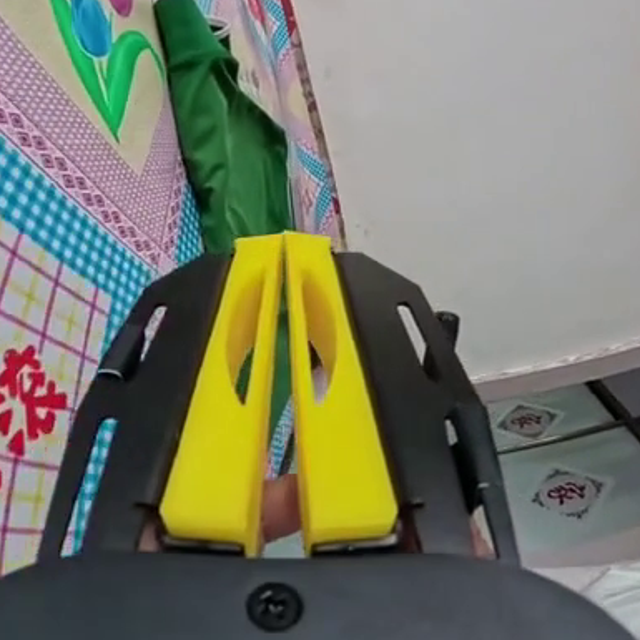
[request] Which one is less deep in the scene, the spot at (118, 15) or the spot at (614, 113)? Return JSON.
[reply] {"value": "spot at (118, 15)"}
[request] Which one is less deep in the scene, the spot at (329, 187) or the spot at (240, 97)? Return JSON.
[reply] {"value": "spot at (240, 97)"}
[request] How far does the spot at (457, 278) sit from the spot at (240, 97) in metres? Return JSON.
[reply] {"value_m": 0.769}
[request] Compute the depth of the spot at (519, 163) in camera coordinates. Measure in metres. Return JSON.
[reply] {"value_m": 0.998}
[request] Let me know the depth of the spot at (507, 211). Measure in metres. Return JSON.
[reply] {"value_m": 1.034}
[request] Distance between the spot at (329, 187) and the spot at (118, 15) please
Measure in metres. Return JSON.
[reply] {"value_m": 0.786}
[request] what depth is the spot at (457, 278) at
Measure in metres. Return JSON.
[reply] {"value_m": 1.091}
